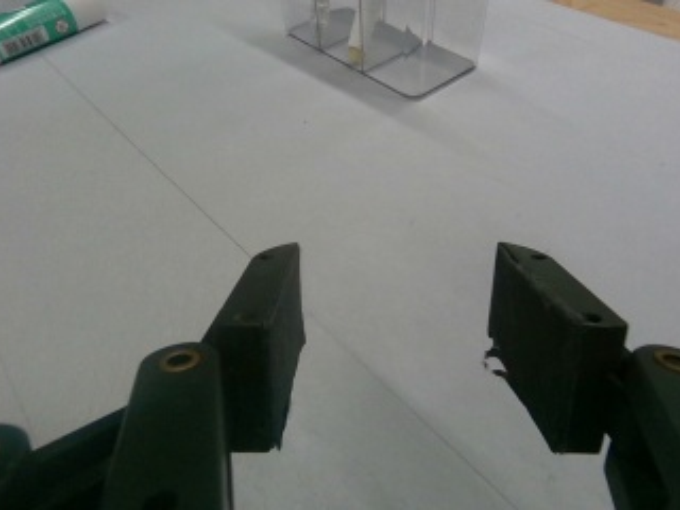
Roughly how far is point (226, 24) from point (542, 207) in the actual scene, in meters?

0.265 m

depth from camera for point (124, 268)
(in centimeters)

19.3 cm

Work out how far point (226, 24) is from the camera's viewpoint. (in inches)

13.3 in

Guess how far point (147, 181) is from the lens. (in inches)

9.0 in

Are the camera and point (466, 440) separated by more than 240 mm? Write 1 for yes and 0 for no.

0

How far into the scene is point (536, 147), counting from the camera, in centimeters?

22.7 cm

